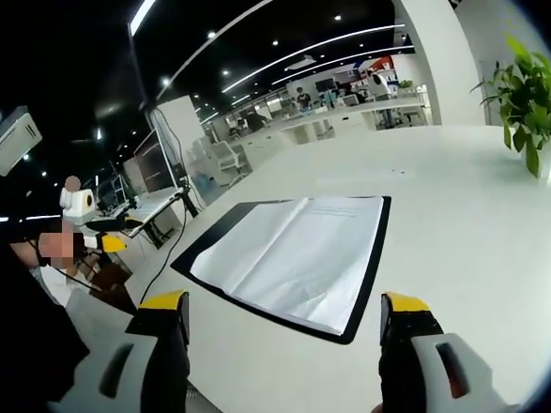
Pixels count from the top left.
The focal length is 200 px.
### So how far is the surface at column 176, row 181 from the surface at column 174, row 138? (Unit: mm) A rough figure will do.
4074

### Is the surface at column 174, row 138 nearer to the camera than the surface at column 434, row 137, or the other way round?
surface at column 434, row 137

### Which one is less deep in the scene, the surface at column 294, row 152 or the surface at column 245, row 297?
surface at column 245, row 297

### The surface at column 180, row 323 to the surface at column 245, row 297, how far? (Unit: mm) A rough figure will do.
191

